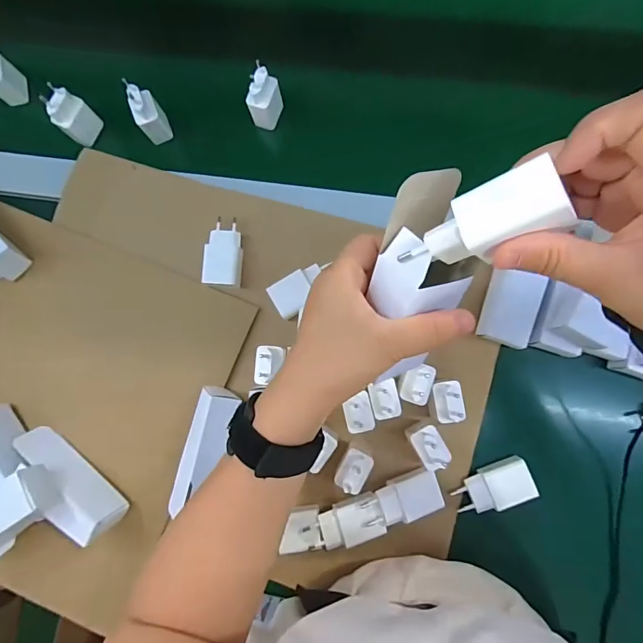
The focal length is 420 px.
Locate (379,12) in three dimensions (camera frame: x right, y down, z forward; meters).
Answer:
(0.100, -0.538, 0.735)

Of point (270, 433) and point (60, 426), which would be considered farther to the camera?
point (60, 426)

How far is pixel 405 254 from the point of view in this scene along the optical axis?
222 mm

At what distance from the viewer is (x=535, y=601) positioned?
42.6 cm

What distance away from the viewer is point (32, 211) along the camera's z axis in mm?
509

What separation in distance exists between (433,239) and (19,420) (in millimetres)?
497

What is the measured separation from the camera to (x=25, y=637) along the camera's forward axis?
1.10 m

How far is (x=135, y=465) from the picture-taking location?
1.837 feet

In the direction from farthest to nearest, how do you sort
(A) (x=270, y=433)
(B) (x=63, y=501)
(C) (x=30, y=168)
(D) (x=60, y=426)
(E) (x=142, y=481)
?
(C) (x=30, y=168) > (E) (x=142, y=481) > (D) (x=60, y=426) > (B) (x=63, y=501) > (A) (x=270, y=433)

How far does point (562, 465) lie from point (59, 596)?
0.62m

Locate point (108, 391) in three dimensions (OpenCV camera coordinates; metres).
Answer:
(-0.274, 0.090, 0.543)

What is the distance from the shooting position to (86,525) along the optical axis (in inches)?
16.13

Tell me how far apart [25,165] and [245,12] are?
17.17 inches

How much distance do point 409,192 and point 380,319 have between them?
6.8cm

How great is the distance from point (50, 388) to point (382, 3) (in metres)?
0.79

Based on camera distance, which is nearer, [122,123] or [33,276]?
[33,276]

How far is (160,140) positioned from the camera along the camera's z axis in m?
0.52

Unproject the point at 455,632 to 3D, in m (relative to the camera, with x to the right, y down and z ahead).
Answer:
(0.075, 0.174, 0.237)

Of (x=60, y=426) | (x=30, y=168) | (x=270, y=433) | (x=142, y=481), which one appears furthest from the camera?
(x=30, y=168)

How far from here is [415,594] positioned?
1.138 feet

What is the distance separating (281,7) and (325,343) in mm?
733

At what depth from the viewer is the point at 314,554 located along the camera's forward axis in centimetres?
43.4

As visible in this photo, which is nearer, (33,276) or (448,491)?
(448,491)
